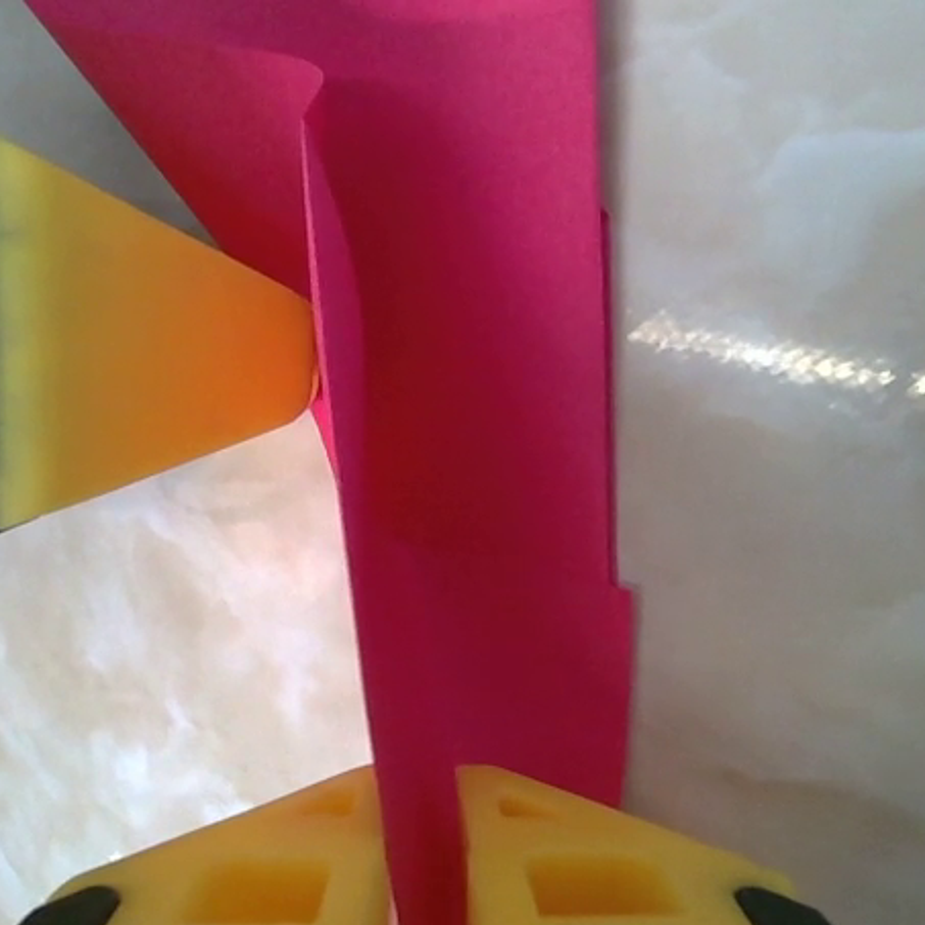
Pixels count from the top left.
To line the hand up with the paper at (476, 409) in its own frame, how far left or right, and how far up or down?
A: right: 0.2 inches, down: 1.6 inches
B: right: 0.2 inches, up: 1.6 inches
B
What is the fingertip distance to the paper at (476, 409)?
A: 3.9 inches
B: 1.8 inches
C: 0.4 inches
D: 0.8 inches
B
